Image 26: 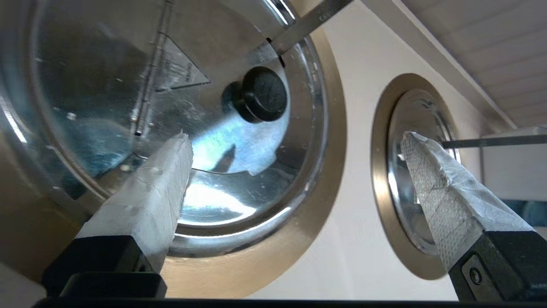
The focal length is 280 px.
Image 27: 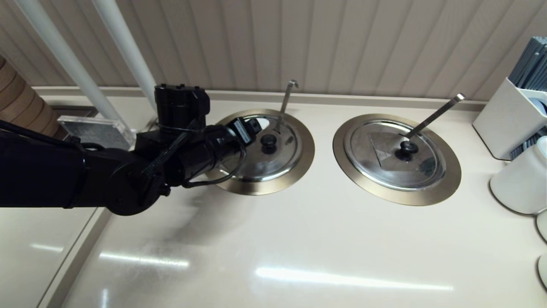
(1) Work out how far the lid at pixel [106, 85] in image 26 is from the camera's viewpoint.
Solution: about 16.9 centimeters
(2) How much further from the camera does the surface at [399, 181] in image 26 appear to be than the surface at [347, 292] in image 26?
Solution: about 8.8 centimeters
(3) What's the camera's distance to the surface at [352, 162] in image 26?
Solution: about 31.7 centimeters
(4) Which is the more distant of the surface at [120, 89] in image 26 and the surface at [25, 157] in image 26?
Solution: the surface at [120, 89] in image 26
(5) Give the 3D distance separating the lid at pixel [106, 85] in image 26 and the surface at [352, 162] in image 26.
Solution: about 24.9 centimeters
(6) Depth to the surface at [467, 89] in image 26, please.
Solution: about 56.8 centimeters
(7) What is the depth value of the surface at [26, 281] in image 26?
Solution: about 13.0 centimeters
